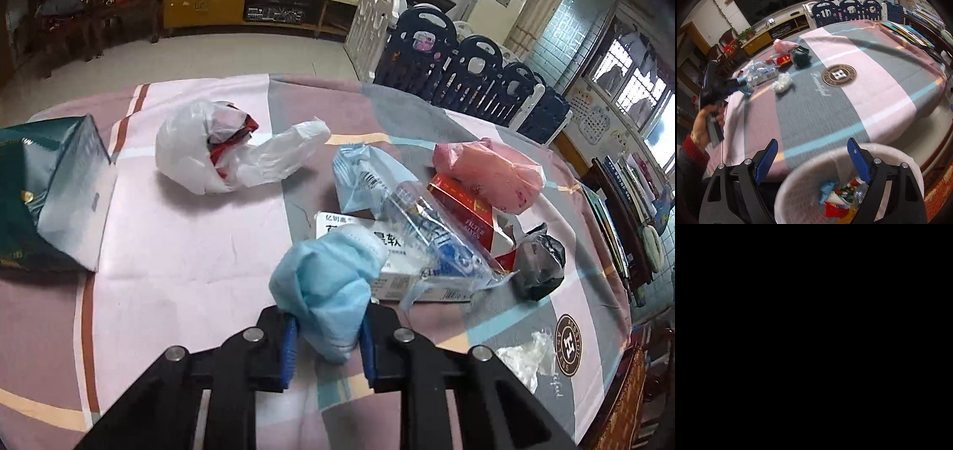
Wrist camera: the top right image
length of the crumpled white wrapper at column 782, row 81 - 5.9 centimeters
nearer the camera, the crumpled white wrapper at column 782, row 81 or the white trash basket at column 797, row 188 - the white trash basket
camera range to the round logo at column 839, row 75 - 23.9 centimeters
